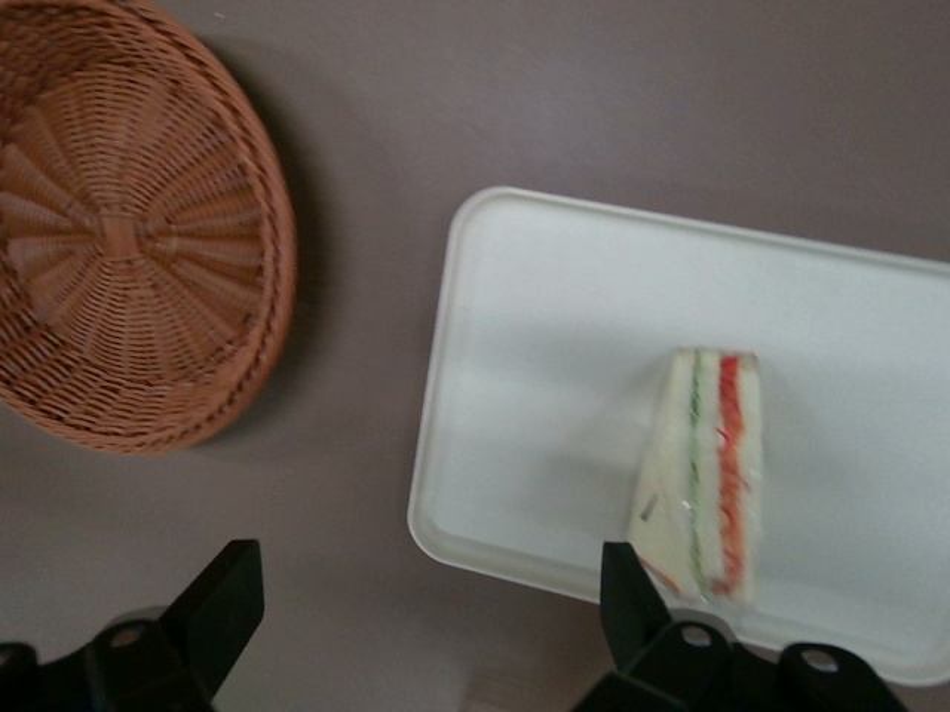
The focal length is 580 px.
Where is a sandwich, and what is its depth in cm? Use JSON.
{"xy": [701, 472], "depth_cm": 37.0}
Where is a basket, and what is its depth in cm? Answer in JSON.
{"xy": [128, 239], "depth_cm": 40.2}
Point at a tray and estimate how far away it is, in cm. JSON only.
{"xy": [535, 328], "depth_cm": 37.6}
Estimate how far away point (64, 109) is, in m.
0.388
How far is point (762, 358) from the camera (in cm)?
35.5
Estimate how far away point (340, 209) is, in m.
0.381
